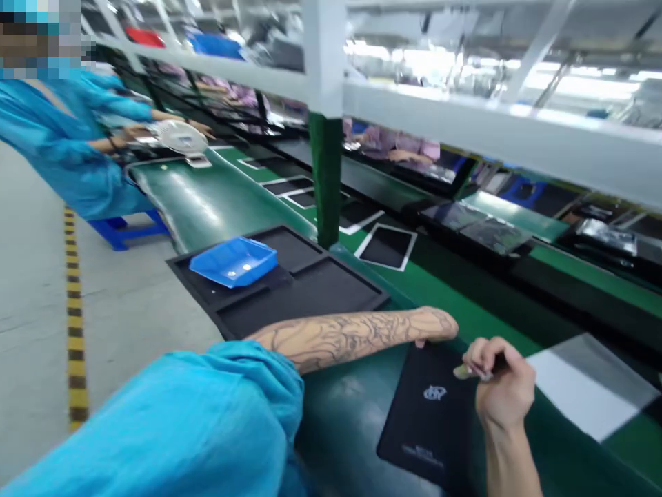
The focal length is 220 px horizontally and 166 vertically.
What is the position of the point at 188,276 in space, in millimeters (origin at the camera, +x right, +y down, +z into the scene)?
(-312, 83, 567)

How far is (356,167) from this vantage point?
126.9 centimetres

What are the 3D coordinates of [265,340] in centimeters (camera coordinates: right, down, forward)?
(-5.9, 11.6, 22.4)

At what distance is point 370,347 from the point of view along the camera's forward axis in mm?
250

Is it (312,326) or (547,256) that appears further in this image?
(547,256)

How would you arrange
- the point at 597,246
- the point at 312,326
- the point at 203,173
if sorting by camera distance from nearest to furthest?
the point at 312,326 < the point at 597,246 < the point at 203,173

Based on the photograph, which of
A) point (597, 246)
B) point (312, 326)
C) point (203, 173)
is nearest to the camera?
point (312, 326)

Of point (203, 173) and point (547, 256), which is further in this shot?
point (203, 173)

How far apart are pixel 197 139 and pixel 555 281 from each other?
153.3 cm

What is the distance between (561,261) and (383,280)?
633 millimetres

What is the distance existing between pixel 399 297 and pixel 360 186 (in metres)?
1.071

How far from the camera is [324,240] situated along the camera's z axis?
22.84 inches

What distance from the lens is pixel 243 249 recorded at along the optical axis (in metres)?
0.606

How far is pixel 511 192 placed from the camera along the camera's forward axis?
2.108 m

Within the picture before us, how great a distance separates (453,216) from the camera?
0.746 meters

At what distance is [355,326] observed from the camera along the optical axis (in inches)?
9.79

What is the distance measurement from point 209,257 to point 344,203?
0.488 meters

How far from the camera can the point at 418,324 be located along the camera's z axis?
28.1 cm

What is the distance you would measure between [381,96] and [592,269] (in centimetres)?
91.6

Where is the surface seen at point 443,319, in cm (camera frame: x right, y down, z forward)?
(17.5, 14.5, 30.5)

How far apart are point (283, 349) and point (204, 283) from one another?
1.366 feet

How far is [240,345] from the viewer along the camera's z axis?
19.2cm
